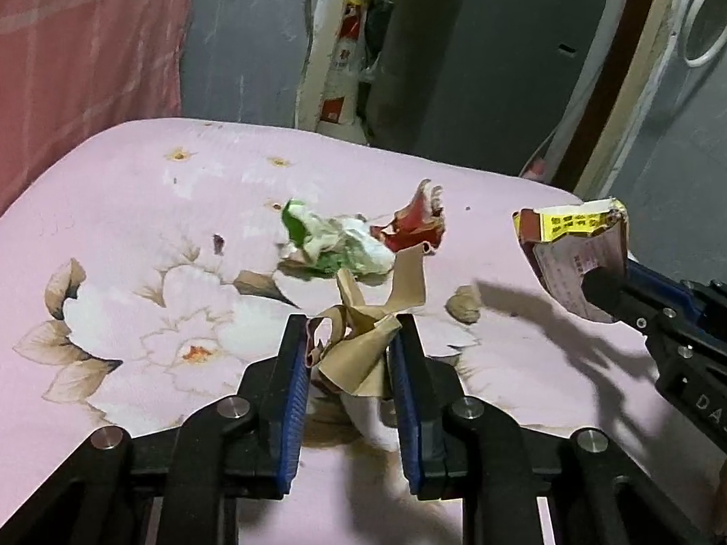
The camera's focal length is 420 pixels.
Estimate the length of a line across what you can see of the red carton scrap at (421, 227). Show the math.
True size ≈ 3.2 cm
Opposite edges: (403, 207), (438, 246)
Size in the image = √((438 - 403)² + (246 - 207)²) = 52 px
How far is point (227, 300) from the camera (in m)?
0.17
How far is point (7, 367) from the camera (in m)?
0.11
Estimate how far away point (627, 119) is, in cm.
79.6
